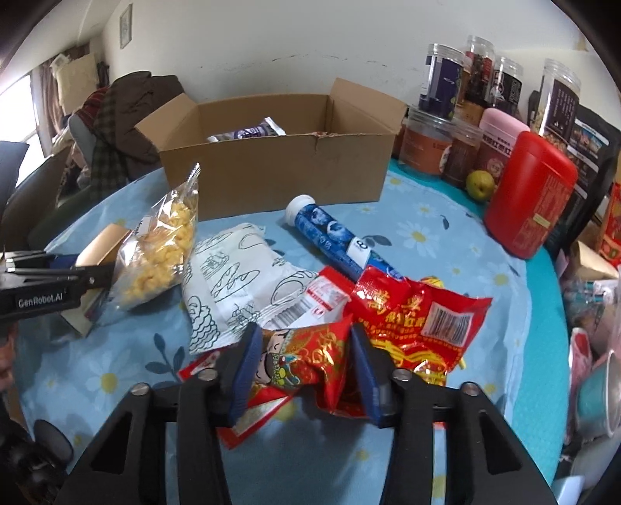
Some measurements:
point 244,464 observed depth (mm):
93
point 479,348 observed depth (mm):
142
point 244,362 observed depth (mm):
84
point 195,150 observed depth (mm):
171
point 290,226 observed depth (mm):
226
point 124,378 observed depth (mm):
115
